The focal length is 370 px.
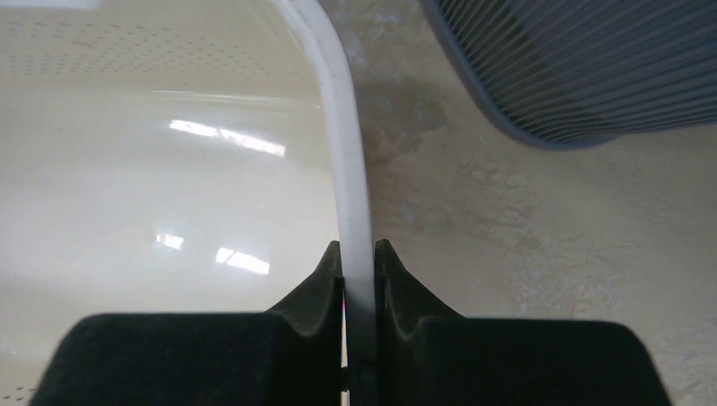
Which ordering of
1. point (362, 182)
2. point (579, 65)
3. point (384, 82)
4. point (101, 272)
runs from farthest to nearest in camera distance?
1. point (101, 272)
2. point (384, 82)
3. point (579, 65)
4. point (362, 182)

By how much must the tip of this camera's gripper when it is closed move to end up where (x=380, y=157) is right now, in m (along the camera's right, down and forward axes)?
(0.014, -0.056, 0.145)

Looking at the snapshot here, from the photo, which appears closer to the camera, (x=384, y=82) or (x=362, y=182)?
(x=362, y=182)

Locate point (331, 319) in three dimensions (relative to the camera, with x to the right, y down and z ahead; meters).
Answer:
(-0.007, 0.023, 0.075)

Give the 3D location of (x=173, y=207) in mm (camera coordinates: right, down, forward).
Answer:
(-163, 0, 309)

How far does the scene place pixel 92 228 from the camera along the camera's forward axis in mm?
314

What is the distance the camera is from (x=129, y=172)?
30.5 centimetres

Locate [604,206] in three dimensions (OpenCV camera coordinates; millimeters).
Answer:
(194, -1, 293)

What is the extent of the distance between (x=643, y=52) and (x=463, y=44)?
139 millimetres

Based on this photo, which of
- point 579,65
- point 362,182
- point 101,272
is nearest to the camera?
point 362,182

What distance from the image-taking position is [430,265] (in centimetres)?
30.6

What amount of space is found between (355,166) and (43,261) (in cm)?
36.5

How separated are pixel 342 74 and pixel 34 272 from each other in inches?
14.91

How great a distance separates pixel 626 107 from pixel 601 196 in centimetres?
15.1

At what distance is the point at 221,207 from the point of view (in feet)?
1.01

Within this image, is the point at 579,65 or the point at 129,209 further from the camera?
the point at 129,209

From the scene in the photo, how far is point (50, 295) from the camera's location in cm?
32.3

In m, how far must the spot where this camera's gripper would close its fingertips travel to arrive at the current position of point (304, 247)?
0.17

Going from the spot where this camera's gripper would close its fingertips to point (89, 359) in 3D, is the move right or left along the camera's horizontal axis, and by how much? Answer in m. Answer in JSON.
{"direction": "left", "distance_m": 0.023}

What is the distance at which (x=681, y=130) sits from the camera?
28.1 cm

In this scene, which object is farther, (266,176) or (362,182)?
(266,176)

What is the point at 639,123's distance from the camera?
0.564 ft

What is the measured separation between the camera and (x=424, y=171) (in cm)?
29.4

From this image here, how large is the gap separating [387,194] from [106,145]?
23.8 cm

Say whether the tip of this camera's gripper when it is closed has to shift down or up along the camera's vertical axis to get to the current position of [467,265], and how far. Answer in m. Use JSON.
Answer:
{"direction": "down", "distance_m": 0.032}

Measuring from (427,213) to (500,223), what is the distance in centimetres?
6.1

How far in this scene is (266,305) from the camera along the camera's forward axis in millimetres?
319
